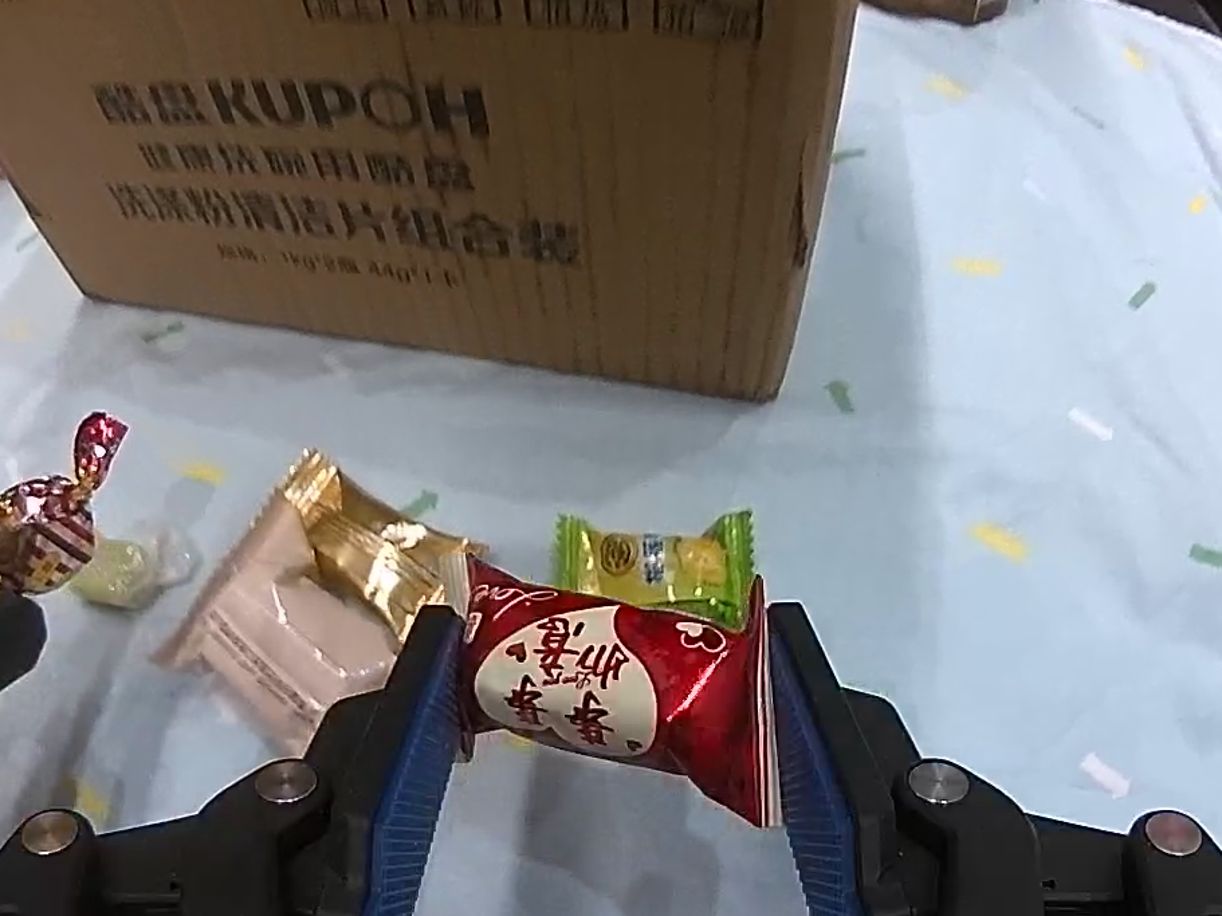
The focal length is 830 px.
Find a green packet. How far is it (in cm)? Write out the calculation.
Location: (682, 571)
Endpoints: (553, 569), (754, 569)
Apparent span = 754 - 553 = 201 px
Physical span ≈ 4.5 cm
Depth = focal length × physical span / apparent span = 830 × 4.5 / 201 = 18.6 cm
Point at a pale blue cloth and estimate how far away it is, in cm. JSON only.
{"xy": [1092, 475], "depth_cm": 19.4}
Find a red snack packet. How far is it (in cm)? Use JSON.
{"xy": [585, 675], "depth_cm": 10.3}
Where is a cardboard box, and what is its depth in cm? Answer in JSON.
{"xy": [451, 27], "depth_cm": 13.2}
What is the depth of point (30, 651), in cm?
13.3
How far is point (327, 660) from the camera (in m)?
0.155
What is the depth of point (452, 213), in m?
0.173
